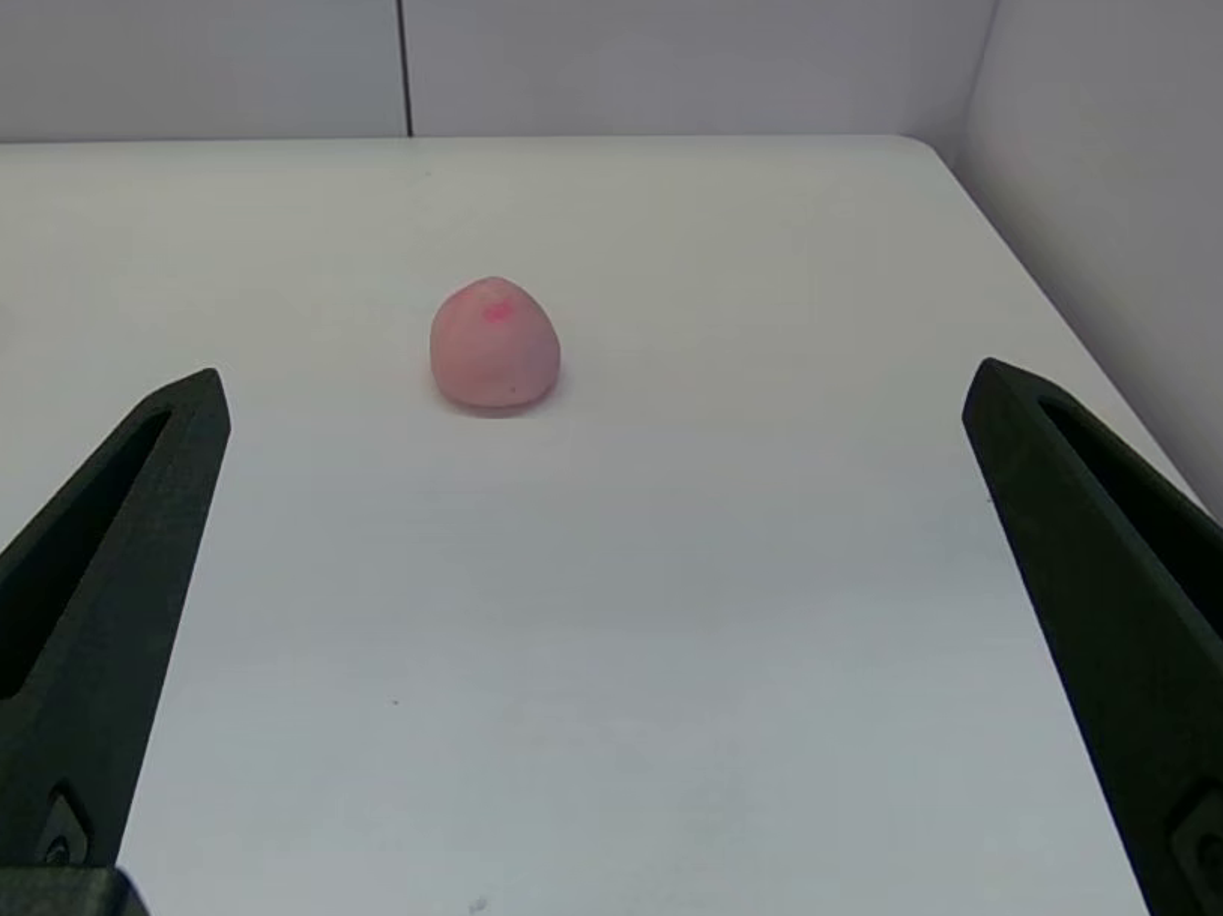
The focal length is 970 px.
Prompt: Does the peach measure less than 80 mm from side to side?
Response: Yep.

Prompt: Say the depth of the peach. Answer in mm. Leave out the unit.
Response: 404

